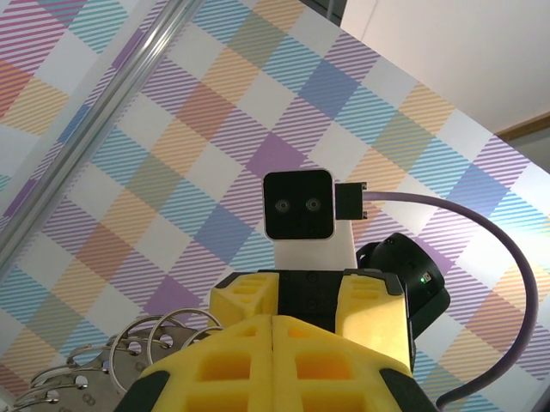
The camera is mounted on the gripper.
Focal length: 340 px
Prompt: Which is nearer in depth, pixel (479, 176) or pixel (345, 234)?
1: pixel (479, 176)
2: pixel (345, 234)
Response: 2

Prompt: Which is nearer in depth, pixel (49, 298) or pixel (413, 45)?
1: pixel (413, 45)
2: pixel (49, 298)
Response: 2

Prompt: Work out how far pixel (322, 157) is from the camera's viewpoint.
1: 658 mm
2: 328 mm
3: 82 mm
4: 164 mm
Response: 1

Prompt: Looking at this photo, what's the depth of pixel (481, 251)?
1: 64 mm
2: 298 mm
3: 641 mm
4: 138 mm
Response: 3

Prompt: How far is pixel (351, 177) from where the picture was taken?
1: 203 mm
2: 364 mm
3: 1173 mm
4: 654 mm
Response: 4

